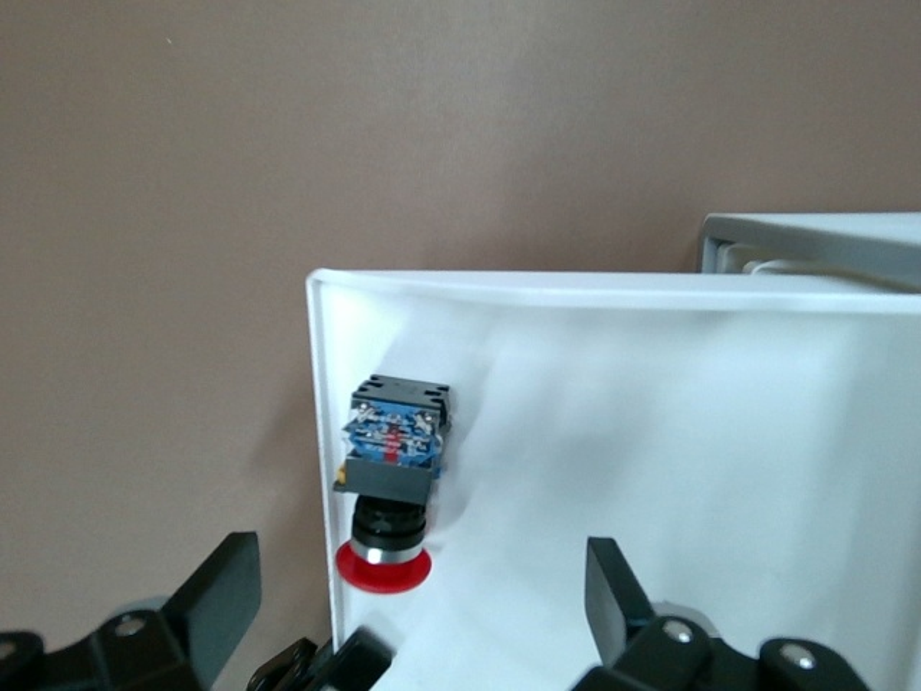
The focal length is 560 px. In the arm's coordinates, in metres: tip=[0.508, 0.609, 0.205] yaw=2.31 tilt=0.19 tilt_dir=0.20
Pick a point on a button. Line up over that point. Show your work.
Button: at (392, 461)
Going straight down, the gripper lands at: (447, 468)
Gap right in the picture ~ -0.019 m
Gap up in the picture ~ 0.008 m
Picture right, in the arm's axes = (cos(yaw), sin(yaw)) = (cos(2.31), sin(2.31)) = (-0.674, 0.739)
Picture up, in the arm's axes = (-sin(yaw), cos(yaw)) = (-0.739, -0.674)
Move = gap right * picture right + gap up * picture up = -0.019 * (-0.674, 0.739) + 0.008 * (-0.739, -0.674) = (0.007, -0.019) m
Goal = tip + move = (0.508, 0.609) + (0.007, -0.019) = (0.515, 0.590) m
Length of the move = sqrt(0.007**2 + (-0.019)**2) = 0.02025 m
Lined up to begin with (within 0.02 m)? 0.02025 >= 0.02, so no
